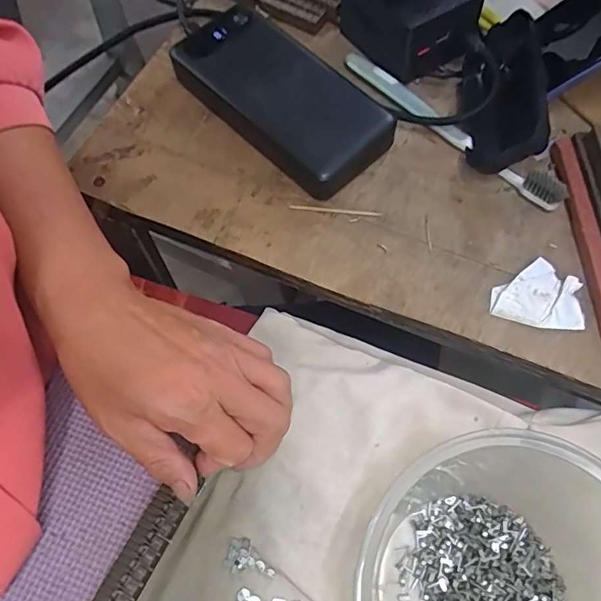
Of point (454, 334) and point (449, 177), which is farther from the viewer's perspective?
point (449, 177)

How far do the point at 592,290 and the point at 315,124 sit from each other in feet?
0.670

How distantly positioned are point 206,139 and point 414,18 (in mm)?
160

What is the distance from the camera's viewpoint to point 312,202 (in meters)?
0.346

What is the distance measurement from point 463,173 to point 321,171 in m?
0.100

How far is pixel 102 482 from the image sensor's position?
29.6 centimetres

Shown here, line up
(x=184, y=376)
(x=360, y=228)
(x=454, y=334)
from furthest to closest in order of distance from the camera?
1. (x=360, y=228)
2. (x=454, y=334)
3. (x=184, y=376)

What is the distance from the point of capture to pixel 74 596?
270mm

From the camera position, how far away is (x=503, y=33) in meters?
0.369

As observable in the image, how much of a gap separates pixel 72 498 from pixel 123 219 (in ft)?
0.593

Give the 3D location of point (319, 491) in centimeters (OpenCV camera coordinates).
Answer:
(1.1, 10.9, 28.6)

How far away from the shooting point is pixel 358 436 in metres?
0.295

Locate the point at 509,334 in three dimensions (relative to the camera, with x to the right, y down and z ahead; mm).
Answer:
(124, 21, 300)

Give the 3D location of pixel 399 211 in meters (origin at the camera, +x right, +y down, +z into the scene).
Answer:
(0.065, -0.057, 0.338)

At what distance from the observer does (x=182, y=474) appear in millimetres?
266

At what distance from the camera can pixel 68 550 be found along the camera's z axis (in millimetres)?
280

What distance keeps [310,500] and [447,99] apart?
297 millimetres

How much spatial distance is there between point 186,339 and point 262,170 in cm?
14.7

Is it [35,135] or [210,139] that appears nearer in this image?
[35,135]

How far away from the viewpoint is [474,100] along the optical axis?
0.385 meters

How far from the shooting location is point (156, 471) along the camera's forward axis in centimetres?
26.3

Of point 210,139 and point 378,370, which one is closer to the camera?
point 378,370

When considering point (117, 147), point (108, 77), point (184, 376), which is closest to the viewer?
point (184, 376)
